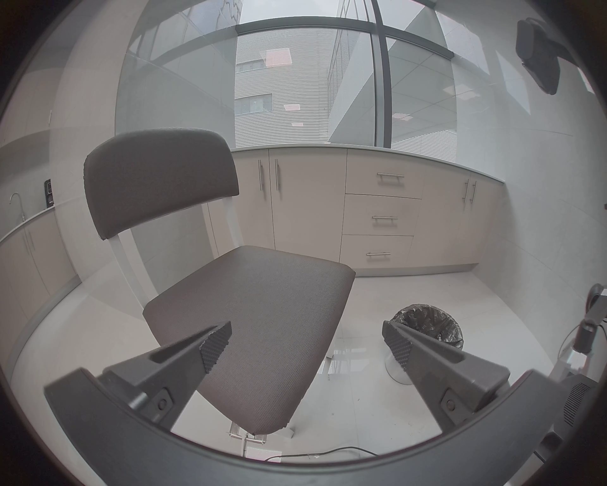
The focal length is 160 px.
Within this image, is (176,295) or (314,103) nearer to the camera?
(176,295)

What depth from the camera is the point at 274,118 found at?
1077 mm

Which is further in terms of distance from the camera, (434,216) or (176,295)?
(434,216)

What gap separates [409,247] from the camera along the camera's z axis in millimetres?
906

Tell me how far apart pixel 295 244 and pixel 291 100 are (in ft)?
3.640

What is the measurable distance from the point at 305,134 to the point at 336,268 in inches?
46.50

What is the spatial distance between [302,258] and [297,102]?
4.130ft

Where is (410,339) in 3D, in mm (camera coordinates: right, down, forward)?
(54, 48, 66)

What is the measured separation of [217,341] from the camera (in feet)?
0.253

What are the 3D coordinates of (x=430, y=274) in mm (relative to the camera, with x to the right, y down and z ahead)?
(979, 235, 1053)

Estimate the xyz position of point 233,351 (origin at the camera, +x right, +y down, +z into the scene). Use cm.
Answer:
(-9.8, 15.0, 19.4)

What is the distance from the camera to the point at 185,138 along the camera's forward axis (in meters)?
0.294

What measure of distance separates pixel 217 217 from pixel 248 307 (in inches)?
29.53

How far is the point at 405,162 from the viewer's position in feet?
2.297

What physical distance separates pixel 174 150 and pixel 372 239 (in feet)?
3.074

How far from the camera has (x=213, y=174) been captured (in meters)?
0.386

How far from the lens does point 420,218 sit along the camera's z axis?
0.821 meters

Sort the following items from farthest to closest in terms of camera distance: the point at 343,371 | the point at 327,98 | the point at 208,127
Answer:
the point at 327,98 > the point at 208,127 > the point at 343,371

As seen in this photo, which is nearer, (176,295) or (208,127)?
(176,295)

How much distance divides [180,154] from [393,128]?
139.1cm

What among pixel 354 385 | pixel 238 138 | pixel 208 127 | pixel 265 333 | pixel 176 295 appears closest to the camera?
pixel 265 333

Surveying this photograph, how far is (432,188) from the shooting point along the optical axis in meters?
0.742

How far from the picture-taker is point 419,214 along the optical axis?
811mm
